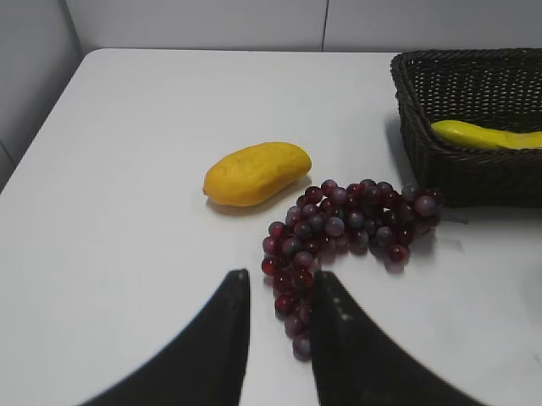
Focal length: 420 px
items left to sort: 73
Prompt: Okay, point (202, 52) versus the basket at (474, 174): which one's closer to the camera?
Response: The basket at (474, 174)

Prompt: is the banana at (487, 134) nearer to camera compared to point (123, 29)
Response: Yes

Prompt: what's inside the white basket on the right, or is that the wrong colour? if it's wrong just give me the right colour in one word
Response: black

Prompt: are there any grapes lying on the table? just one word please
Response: yes

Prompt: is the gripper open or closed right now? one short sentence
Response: the gripper is open, with a gap between its fingers.

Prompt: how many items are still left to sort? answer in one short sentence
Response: there are 73 items left to sort.

